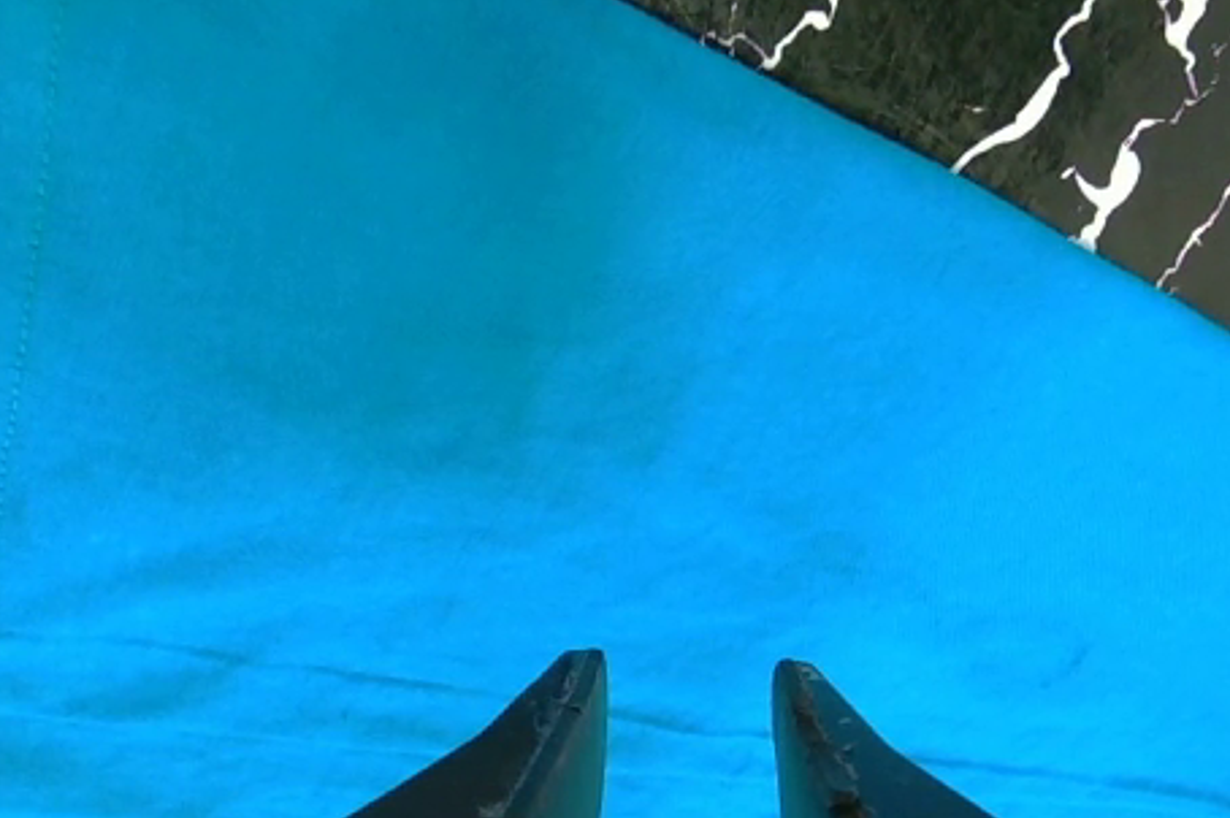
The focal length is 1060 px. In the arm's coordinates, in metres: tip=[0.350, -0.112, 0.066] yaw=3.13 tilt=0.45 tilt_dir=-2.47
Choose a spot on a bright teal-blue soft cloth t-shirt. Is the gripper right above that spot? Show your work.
Bright teal-blue soft cloth t-shirt: at (353, 326)
Going straight down, the gripper lands at: (592, 496)
Gap right in the image ≈ -0.034 m
Gap up in the image ≈ 0.038 m
Image right, in the arm's axes = (cos(yaw), sin(yaw)) = (cos(3.13), sin(3.13)) = (-1.000, 0.012)
Image up, in the arm's axes = (-sin(yaw), cos(yaw)) = (-0.012, -1.000)
Move = gap right · image right + gap up · image up = -0.034 · (-1.000, 0.012) + 0.038 · (-0.012, -1.000) = (0.034, -0.038) m
Goal = tip + move = (0.350, -0.112) + (0.034, -0.038) = (0.384, -0.150) m
Distance to move = √(0.034² + (-0.038)²) = 0.051 m
Lined up (within 0.02 m)? 0.051 ≥ 0.02, so no
